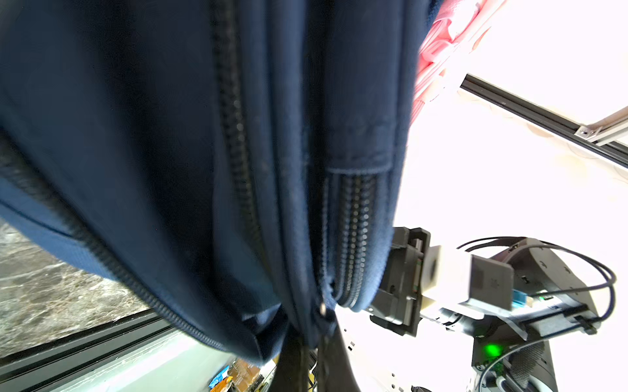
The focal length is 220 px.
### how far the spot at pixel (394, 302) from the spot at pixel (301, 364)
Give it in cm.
15.1 centimeters.

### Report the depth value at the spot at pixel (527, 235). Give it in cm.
63.4 centimeters.

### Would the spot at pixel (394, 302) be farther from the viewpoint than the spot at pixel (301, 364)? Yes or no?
Yes.

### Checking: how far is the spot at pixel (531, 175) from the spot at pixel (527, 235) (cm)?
16.6 centimeters.

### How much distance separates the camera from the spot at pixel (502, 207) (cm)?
66.1 centimeters.

